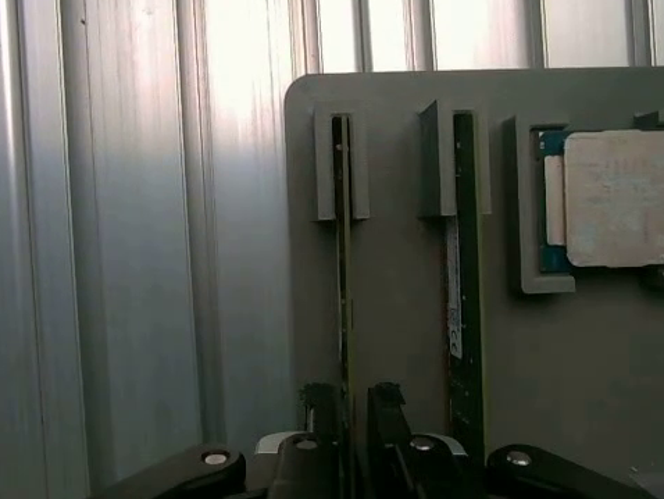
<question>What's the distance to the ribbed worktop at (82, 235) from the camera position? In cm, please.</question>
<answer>18.5</answer>
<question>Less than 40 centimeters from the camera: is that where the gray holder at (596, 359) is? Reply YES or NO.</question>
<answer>YES</answer>
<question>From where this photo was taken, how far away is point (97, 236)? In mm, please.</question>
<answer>185</answer>
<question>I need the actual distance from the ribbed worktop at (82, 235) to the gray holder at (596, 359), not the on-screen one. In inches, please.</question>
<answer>7.1</answer>
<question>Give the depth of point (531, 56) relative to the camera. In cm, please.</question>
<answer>19.2</answer>
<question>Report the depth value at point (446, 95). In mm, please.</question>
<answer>184</answer>
